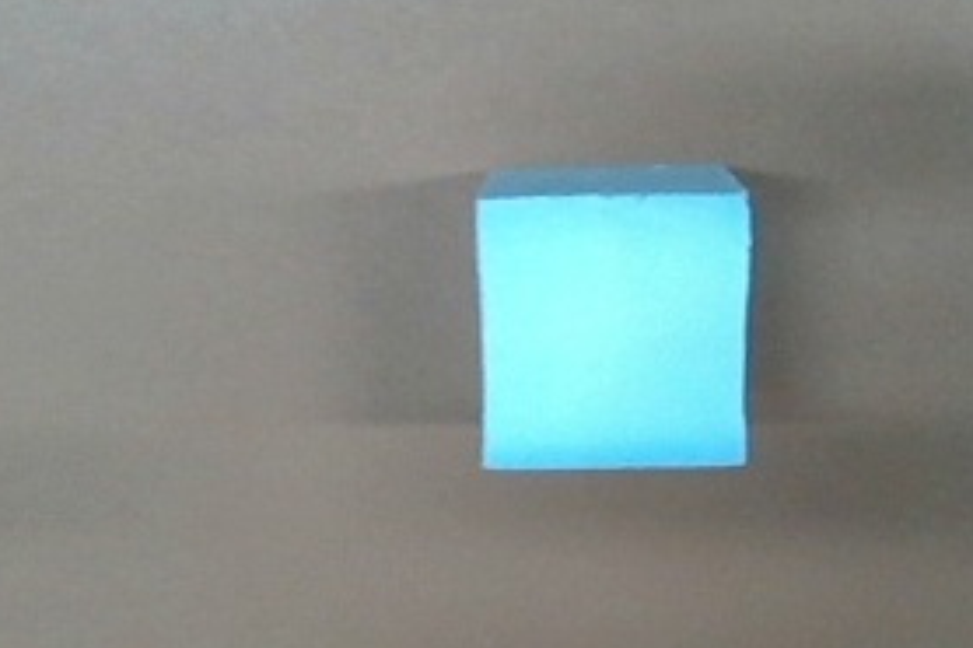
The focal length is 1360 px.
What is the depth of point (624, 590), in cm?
37.2
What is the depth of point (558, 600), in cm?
37.4
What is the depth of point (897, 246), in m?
0.34
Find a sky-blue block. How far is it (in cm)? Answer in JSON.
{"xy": [614, 271], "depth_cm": 29.1}
